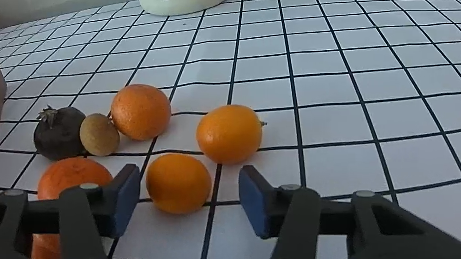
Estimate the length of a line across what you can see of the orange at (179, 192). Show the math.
Actual span ≈ 3.0 cm
Edges: (179, 153), (179, 214)
Apparent span = 214 - 153 = 61 px
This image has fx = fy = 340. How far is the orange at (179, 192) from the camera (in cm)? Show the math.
Distance = focal length · actual span / apparent span = 340 · 3.0 / 61 = 16.7 cm
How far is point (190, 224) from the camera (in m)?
0.164
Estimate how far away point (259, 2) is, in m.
0.419
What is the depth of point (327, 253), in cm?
12.9
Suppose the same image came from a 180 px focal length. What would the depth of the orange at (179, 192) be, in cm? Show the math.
Distance = focal length · actual span / apparent span = 180 · 3.0 / 61 = 8.9 cm
